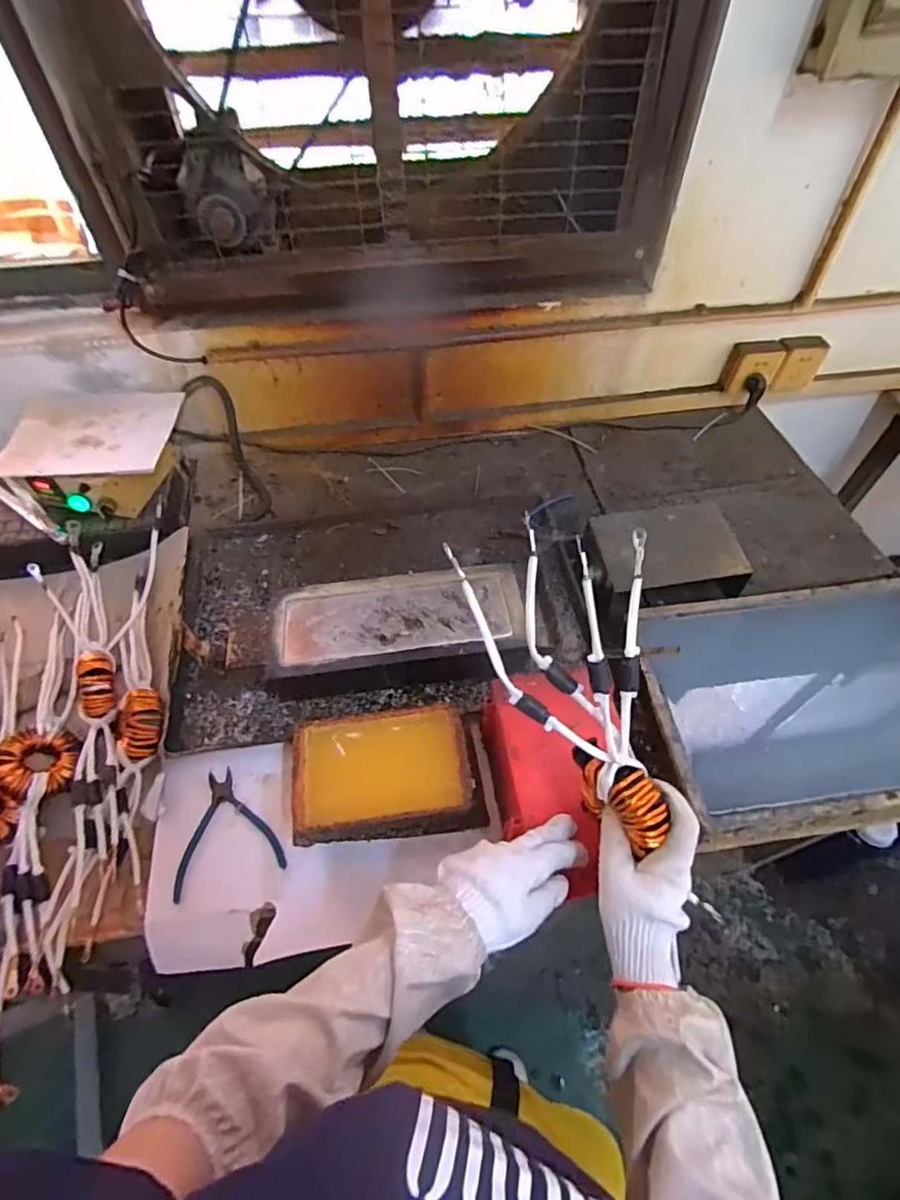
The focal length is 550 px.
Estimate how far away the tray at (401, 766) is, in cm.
67.0
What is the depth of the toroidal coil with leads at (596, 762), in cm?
47.1
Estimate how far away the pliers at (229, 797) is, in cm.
67.0
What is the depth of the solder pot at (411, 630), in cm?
77.9
